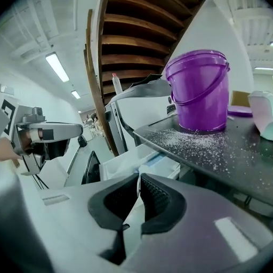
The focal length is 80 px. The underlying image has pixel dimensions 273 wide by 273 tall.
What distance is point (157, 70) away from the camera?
1.35 metres

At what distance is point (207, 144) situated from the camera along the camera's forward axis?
10.3 cm

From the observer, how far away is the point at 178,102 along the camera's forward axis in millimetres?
169

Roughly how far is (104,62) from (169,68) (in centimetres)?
117.5

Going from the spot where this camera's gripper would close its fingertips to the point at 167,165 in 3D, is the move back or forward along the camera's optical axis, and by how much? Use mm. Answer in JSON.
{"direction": "forward", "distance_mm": 61}

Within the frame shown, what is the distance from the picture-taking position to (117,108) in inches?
23.05

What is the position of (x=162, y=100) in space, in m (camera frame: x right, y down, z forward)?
(0.165, -0.233, 0.475)

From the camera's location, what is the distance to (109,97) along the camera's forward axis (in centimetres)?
149.3

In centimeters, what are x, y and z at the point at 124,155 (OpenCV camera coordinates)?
(-3.9, 5.8, 24.3)

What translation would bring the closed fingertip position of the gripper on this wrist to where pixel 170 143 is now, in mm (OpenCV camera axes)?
(63, -36, 30)

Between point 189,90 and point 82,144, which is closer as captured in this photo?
point 189,90

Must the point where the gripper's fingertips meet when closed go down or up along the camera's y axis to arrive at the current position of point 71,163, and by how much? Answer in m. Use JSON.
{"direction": "down", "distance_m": 0.711}

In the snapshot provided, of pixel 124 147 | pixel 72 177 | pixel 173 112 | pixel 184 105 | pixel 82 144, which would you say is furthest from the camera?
pixel 82 144

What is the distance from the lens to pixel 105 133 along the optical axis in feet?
4.81

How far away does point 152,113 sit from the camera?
46.8 centimetres

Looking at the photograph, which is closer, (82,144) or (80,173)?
(80,173)

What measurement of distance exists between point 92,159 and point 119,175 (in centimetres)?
8.4

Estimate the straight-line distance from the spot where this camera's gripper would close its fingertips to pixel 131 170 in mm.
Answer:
86

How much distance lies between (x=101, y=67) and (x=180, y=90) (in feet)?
3.96

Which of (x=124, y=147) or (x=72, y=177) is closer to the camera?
(x=124, y=147)

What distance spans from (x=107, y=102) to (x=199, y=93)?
1678 millimetres

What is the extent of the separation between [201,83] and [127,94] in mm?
454

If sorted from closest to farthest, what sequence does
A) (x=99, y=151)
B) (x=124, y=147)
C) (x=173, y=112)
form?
1. (x=173, y=112)
2. (x=124, y=147)
3. (x=99, y=151)

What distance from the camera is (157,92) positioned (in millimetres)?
455

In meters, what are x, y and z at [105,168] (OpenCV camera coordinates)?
(-0.084, 0.085, 0.204)

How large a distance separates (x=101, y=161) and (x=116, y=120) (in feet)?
4.58

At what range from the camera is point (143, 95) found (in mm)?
437
